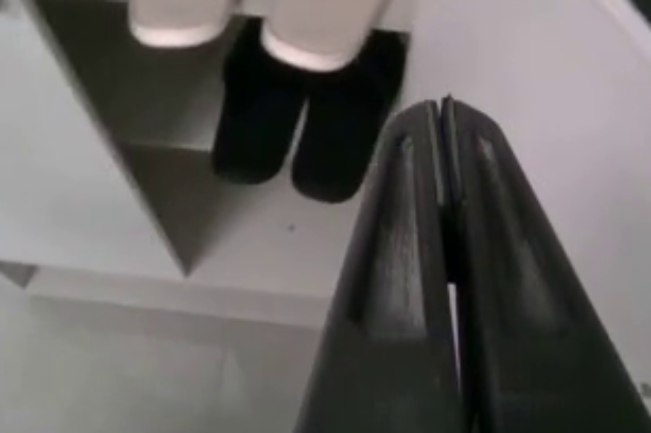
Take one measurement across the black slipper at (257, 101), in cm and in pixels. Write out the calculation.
Real span ≈ 8.4 cm
Edges: (226, 97), (301, 107)
Span in the image = √((301 - 226)² + (107 - 97)²) = 76 px
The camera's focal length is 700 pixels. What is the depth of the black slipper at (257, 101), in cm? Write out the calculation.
Depth = focal length · real span / span in the image = 700 · 8.4 / 76 = 77.4 cm
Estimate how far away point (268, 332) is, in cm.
108.3
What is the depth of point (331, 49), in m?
0.524
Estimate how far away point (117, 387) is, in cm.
104.2
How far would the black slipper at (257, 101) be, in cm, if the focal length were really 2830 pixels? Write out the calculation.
Depth = focal length · real span / span in the image = 2830 · 8.4 / 76 = 312.8 cm
